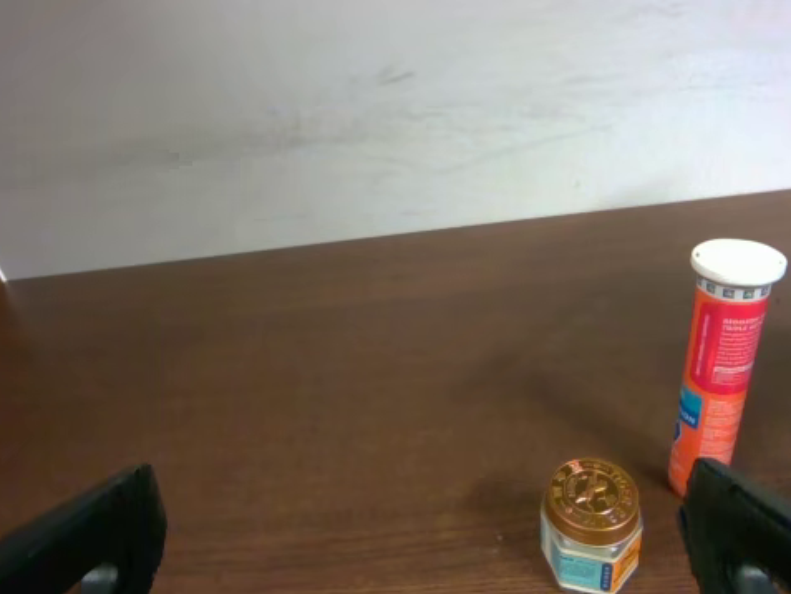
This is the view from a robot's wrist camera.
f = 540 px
### Is the small gold-lidded jar beyond where the jaws end up after a 0.037 m advance along their pointing direction?
A) No B) Yes
B)

### How much lateral travel brings the tool tip in line with the small gold-lidded jar?
A) 0.067 m left B) 0.067 m right
B)

### How much approach distance remains between the fingertips and the white cap?
A) 0.219 m B) 0.082 m C) 0.358 m D) 0.134 m
D)

### The white cap sits on which side of the fingers, left or right?
A) left B) right
B)

### For the tool to point directly at the small gold-lidded jar, does it move up or down in the camera picture?
A) up B) down
B)

